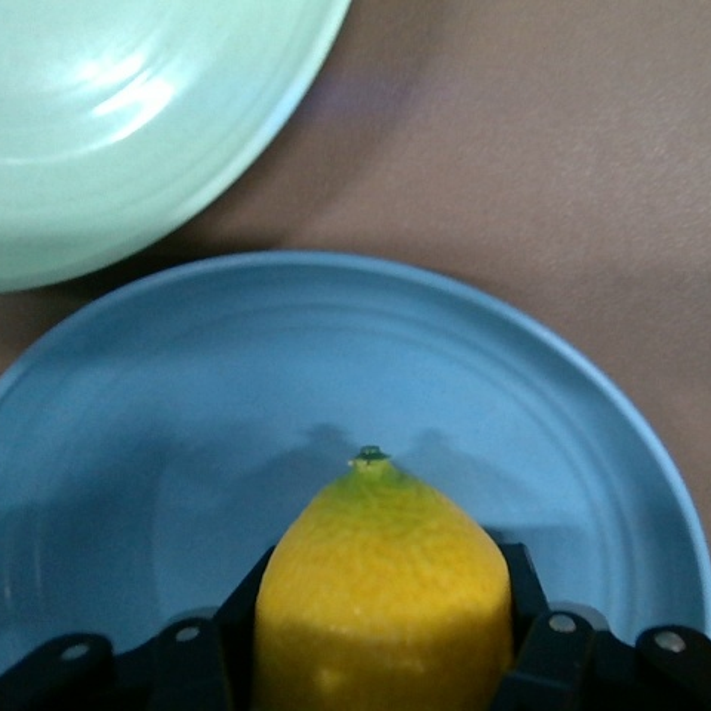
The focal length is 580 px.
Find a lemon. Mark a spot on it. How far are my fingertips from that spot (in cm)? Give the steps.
Where the fingertips would meet: pixel (396, 566), depth: about 16.4 cm
Lemon: pixel (382, 600), depth: about 10.5 cm
Ahead = object depth - fingertip depth = 10.5 - 16.4 = -5.9 cm
Right of the fingertips: about 0.1 cm
Down from the fingertips: about -1.5 cm
Total distance = sqrt(ahead^2 + right^2 + down^2) = sqrt((-5.9)^2 + 0.1^2 + (-1.5)^2) = 6.1 cm
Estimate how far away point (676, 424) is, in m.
0.15
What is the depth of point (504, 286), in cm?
14.6
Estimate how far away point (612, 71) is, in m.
0.13
